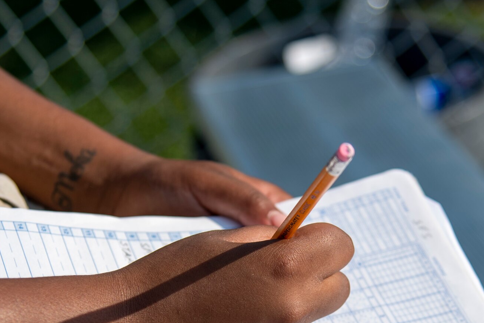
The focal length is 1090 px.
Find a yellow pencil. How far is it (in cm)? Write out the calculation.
Pixel: (316, 191)
Endpoints: (279, 238), (351, 145)
Apparent span = √((351 − 279)² + (238 − 145)²) = 118 px
Actual span ≈ 5.7 cm
Depth = focal length × actual span ÷ apparent span = 1090 × 5.7 ÷ 118 = 52.7 cm
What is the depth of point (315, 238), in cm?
54.4
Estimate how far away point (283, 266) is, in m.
0.53
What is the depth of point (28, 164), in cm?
66.4
